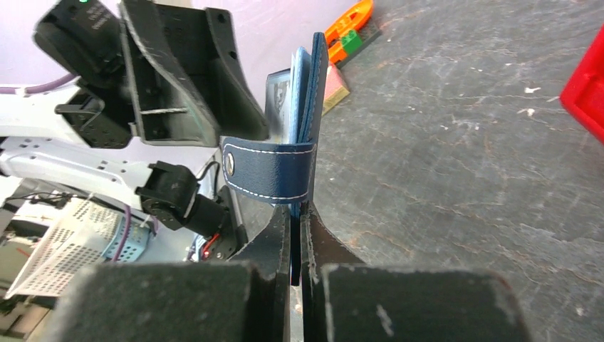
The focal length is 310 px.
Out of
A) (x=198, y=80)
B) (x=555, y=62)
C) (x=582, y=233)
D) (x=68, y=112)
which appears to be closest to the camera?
(x=582, y=233)

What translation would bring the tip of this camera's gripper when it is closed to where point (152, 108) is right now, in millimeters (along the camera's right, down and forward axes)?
(-105, -62, 72)

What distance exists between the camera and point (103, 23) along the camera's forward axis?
0.852 feet

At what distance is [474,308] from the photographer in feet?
0.102

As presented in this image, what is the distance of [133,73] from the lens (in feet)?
0.698

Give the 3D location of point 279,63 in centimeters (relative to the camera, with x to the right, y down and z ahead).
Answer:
(-5.1, -26.6, 75.0)

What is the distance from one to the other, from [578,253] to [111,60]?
381 millimetres

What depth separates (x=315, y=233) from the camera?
0.330ft

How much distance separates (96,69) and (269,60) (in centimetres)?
51.3

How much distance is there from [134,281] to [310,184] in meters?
0.101

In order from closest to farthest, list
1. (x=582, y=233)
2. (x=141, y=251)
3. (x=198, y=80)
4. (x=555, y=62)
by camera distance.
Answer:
(x=582, y=233) → (x=198, y=80) → (x=555, y=62) → (x=141, y=251)

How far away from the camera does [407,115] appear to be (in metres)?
0.367

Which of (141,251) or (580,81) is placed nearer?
(580,81)

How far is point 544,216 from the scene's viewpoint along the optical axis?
8.37 inches

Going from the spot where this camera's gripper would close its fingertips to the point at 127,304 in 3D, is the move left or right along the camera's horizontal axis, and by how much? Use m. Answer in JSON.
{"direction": "left", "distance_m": 0.016}

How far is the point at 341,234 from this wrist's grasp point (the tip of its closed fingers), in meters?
0.205

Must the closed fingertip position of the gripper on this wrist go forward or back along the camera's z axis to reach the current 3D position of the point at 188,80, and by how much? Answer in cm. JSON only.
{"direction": "forward", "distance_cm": 4.7}

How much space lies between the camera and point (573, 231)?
0.197 metres

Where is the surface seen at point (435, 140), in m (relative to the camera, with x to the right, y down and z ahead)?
(0.139, -0.032, 0.316)

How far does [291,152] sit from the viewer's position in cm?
11.1

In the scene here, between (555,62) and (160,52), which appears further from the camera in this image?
(555,62)

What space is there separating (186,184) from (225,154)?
389 millimetres

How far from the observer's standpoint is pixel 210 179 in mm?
722

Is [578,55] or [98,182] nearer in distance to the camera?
[578,55]

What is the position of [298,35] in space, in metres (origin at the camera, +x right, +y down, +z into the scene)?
(-0.006, -0.326, 0.735)

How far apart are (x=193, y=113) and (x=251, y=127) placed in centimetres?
4.1

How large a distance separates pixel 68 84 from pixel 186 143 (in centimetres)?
25.1
